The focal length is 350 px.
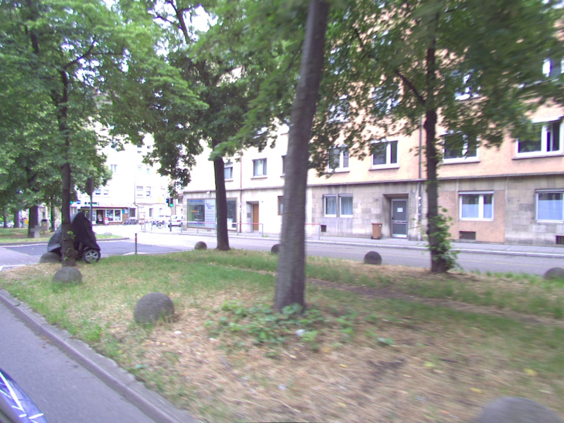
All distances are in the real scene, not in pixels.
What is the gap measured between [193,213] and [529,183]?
26.7 metres

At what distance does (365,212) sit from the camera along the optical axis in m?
20.1

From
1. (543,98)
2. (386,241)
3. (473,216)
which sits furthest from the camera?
(386,241)

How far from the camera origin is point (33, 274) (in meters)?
7.88

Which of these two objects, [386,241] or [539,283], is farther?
[386,241]

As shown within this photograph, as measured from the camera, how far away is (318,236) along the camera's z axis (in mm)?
22411

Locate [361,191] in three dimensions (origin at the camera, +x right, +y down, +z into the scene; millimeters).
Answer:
(4605, -1118, 20240)

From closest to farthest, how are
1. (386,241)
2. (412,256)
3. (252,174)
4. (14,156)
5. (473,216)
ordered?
(412,256)
(473,216)
(386,241)
(14,156)
(252,174)

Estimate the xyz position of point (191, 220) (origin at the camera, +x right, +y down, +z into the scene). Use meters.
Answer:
(-8.52, 0.81, 33.27)

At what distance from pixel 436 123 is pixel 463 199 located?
1093cm

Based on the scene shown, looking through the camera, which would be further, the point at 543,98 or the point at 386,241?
the point at 386,241

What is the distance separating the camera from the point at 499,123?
593 cm

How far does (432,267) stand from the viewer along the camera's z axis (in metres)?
8.96

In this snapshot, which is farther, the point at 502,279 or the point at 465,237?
the point at 465,237

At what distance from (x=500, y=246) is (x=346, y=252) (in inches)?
268

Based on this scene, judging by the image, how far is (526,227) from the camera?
48.8 ft

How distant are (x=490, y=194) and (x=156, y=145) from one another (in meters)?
14.6

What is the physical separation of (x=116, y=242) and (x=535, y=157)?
20706 millimetres

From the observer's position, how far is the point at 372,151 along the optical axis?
19.9 m

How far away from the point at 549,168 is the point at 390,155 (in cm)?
718

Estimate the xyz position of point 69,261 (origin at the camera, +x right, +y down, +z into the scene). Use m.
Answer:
(-5.23, 1.20, 8.76)

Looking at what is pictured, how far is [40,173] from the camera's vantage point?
20.4 meters

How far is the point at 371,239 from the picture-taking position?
752 inches
